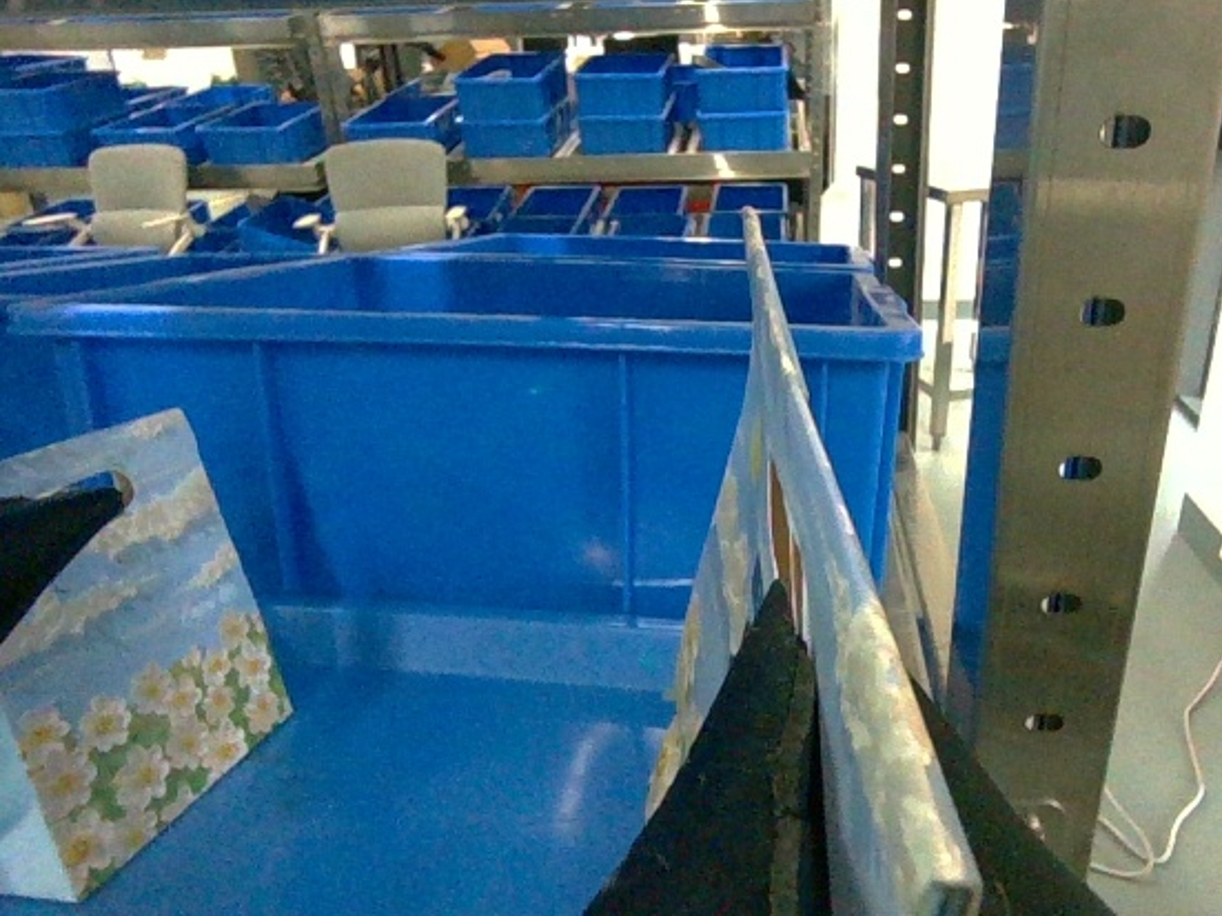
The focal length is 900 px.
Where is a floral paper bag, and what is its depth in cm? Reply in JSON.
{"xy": [140, 682], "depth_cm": 35.1}
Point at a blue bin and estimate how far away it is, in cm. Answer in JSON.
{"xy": [322, 378], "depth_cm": 44.9}
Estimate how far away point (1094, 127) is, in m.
0.232
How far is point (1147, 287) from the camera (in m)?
0.246
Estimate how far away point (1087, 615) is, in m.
0.288
